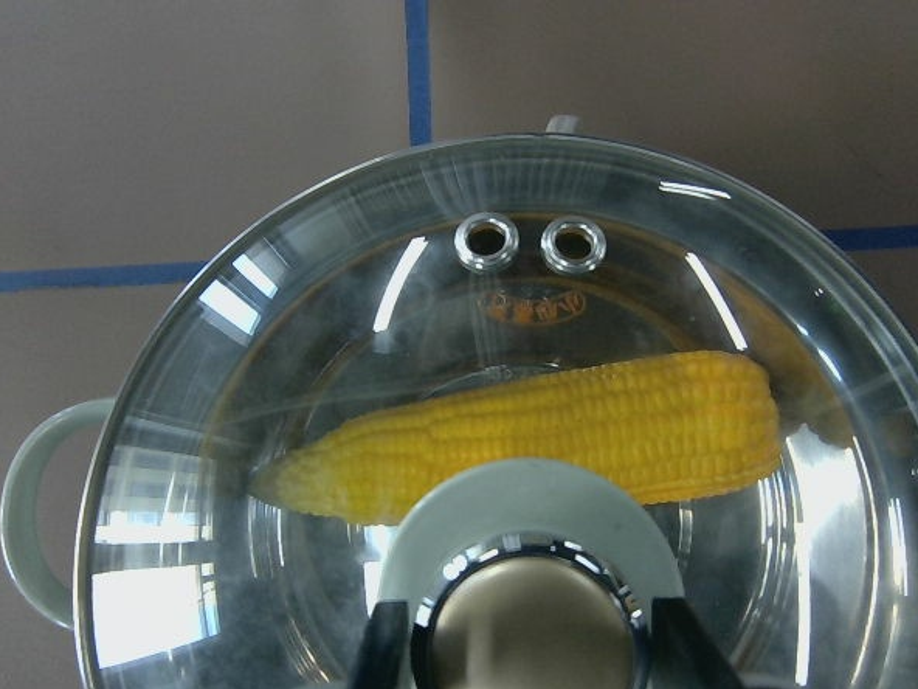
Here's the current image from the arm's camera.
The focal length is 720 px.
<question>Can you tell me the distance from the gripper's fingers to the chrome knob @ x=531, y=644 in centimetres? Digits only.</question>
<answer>2.1</answer>
